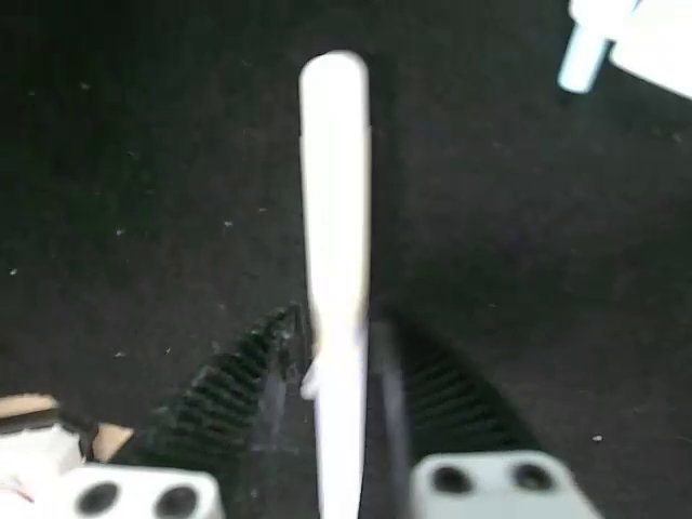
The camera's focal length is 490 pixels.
1. what depth is the pale pen near (336, 161) at
Answer in centimeters.
11.3 cm
2. The spot at pixel (71, 256) from the pale pen near (336, 161), distance? Answer in centimeters.
8.6 cm
3. Estimate the distance between the camera and the spot at pixel (93, 38). Answer in centimeters.
11.1 cm
